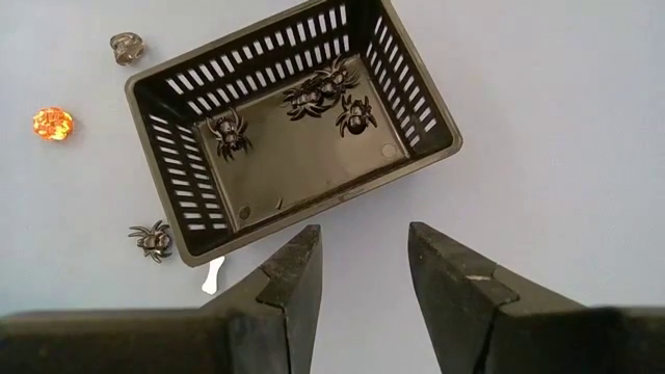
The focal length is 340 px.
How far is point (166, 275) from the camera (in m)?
0.224
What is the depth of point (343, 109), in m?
0.233
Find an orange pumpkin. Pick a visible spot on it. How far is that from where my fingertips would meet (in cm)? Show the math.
Where the fingertips would meet: at (363, 244), depth ≈ 10.9 cm
Orange pumpkin: at (52, 124), depth ≈ 23.8 cm
Forward = object depth - fingertip depth = 23.8 - 10.9 = 12.9 cm
Right of the fingertips ≈ -20.8 cm
Down from the fingertips ≈ -6.3 cm
Total distance = √(forward² + right² + down²) = √(12.9² + (-20.8)² + (-6.3)²) = 25.3 cm
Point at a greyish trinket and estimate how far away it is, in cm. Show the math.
Location: (126, 47)
Edges: (123, 32), (133, 62)
Size in pixels = √((133 - 123)² + (62 - 32)²) = 32 px
Real size ≈ 2.2 cm
Distance = focal length × real size / size in pixels = 340 × 2.2 / 32 = 23.4 cm
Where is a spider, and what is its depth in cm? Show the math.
Location: (152, 239)
Edges: (147, 228), (155, 260)
Size in pixels = √((155 - 147)² + (260 - 228)²) = 33 px
Real size ≈ 2.3 cm
Distance = focal length × real size / size in pixels = 340 × 2.3 / 33 = 23.7 cm
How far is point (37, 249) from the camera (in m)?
0.233
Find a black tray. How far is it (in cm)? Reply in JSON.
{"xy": [296, 125], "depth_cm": 23.3}
